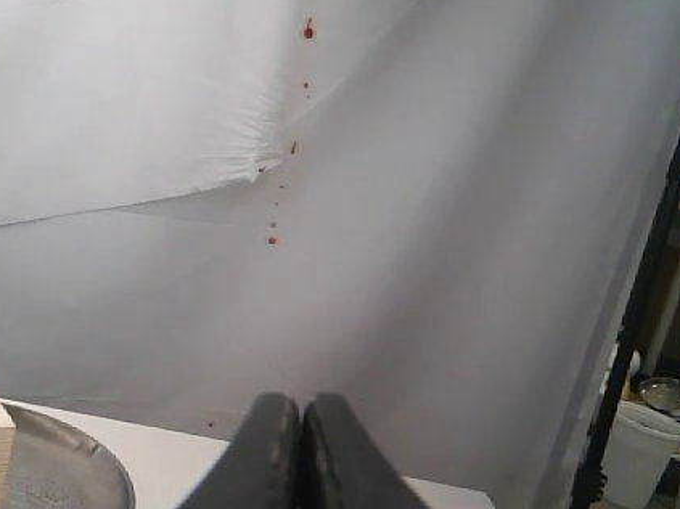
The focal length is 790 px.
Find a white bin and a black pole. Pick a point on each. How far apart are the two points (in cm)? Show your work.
White bin: pixel (647, 435), depth ≈ 280.6 cm
Black pole: pixel (589, 480), depth ≈ 104.7 cm
Difference in the image plane ≈ 91.5 cm
Depth difference = 280.6 − 104.7 = 175.9 cm
Total distance = √(difference in the image plane² + depth difference²) = √(91.5² + 175.9²) = 198.3 cm
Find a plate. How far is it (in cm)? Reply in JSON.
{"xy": [68, 508], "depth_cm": 55.4}
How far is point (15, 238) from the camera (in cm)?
93.8
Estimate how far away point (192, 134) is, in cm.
92.6
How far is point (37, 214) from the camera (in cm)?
93.4
